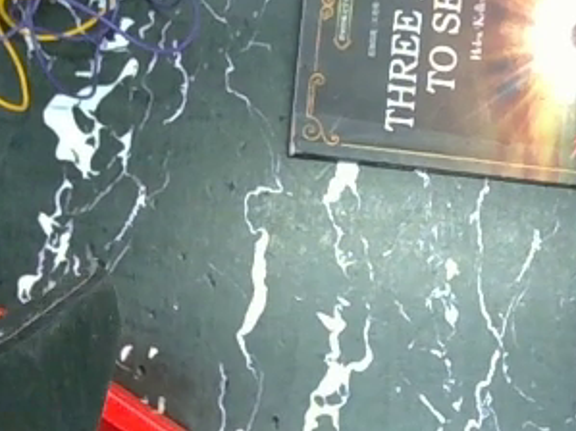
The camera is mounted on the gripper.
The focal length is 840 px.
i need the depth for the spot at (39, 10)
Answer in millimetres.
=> 394 millimetres
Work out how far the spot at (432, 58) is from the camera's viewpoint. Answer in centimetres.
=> 39.6 centimetres
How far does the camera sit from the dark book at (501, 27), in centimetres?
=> 39.9 centimetres
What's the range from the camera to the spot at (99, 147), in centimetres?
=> 38.9 centimetres
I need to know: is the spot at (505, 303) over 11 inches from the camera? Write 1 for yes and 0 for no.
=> 1
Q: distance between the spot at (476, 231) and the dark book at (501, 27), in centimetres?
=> 10.1 centimetres
